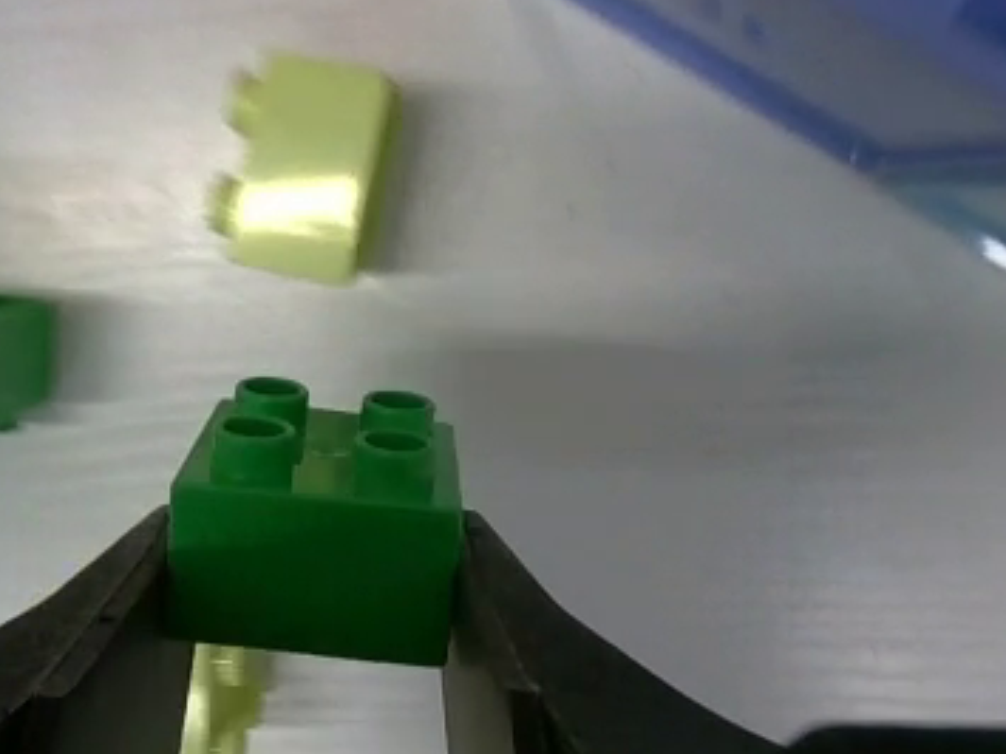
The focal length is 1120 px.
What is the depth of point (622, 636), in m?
0.203
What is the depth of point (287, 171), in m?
0.164
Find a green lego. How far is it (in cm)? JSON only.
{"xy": [313, 517], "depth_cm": 12.1}
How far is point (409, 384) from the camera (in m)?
0.199
